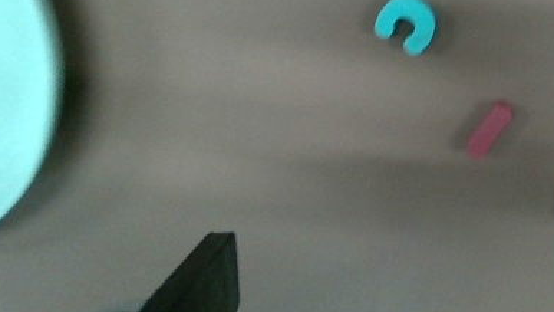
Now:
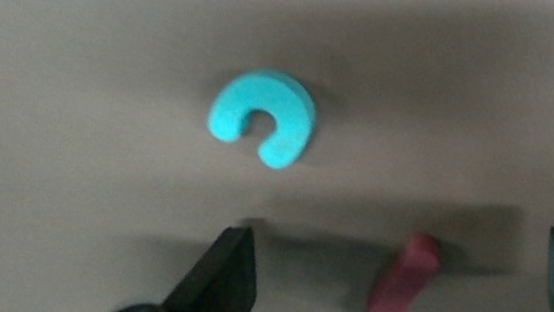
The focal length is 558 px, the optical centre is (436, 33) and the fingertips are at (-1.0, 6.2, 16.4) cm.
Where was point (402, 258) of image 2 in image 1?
[488, 114]
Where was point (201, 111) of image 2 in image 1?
[370, 20]
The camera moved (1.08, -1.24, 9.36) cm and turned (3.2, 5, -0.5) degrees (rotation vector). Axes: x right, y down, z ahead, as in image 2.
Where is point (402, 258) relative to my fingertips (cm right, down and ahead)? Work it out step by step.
In image 1: (488, 114)
Lens distortion: small
Corrected for the turn = (488, 114) rotated by (-3.2, -5, 0.5) degrees = (439, 146)
Disparity in y = 146 − 258 = -112 px
Pixels from centre = 146 − 33 = 113 px
Depth = (focal length × move down − pixels from centre × move ahead) ÷ disparity = (558 × (-1.24) − 113 × 9.36) ÷ (-112) = (-691.92 − 1057.68) ÷ (-112) = -1749.6 ÷ (-112) = 15.6 cm
Right of the camera = (x − centre x) × depth ÷ focal length = (402 − 436) × 15.6 ÷ 558 = -1.0 cm
Down from the camera = (y − centre y) × depth ÷ focal length = (258 − 33) × 15.6 ÷ 558 = 6.3 cm
From the fingertips = (right, down, depth) − fingertips = (-1.0, 6.3, 15.6) − (-1.0, 6.2, 16.4) = (0.0, 0.1, -0.8) cm
Would closing now pinch that exact spot? yes
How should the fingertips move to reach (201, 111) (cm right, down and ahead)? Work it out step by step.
In image 1: (370, 20)
Lens distortion: small
Corrected for the turn = (370, 20) rotated by (-3.2, -5, 0.5) degrees = (320, 50)
Disparity in x = 320 − 201 = 119 px
Pixels from centre = 320 − 436 = -116 px
Depth = (focal length × move right − pixels from centre × move ahead) ÷ disparity = (558 × 1.08 − (-116) × 9.36) ÷ 119 = (602.64 − (-1085.76)) ÷ 119 = 1688.4 ÷ 119 = 14.2 cm
Right of the camera = (x − centre x) × depth ÷ focal length = (201 − 436) × 14.2 ÷ 558 = -6.0 cm
Down from the camera = (y − centre y) × depth ÷ focal length = (111 − 33) × 14.2 ÷ 558 = 2.0 cm
From the fingertips = (right, down, depth) − fingertips = (-6.0, 2.0, 14.2) − (-1.0, 6.2, 16.4) = (-5.0, -4.2, -2.2) cm
Would closing now pinch that exact spot? no
